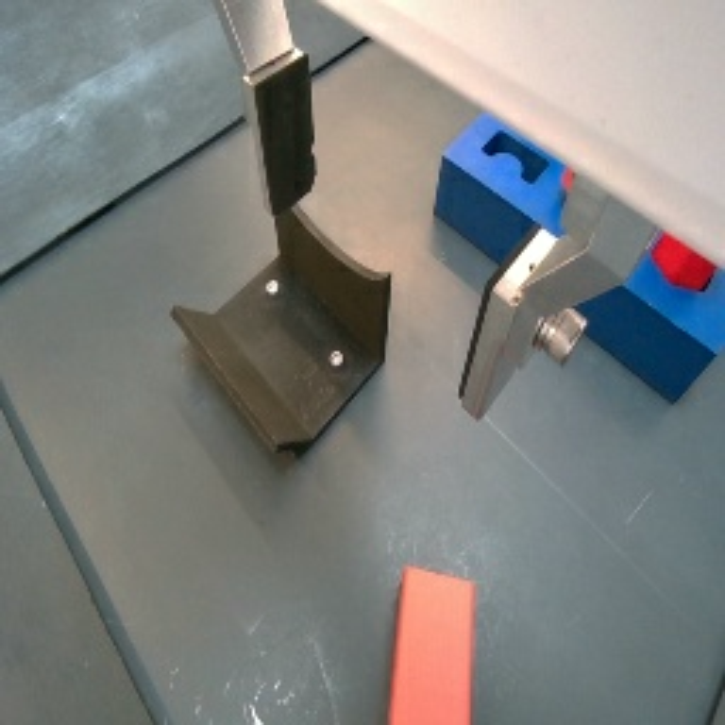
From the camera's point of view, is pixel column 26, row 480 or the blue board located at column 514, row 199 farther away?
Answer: the blue board located at column 514, row 199
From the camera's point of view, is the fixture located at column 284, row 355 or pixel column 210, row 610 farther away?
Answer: the fixture located at column 284, row 355
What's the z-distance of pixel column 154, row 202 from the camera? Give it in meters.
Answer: 0.42 m
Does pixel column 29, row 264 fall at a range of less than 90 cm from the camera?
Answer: yes
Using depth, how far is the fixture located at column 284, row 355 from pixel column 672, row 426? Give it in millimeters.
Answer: 290 mm
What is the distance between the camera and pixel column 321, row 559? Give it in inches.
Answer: 11 in
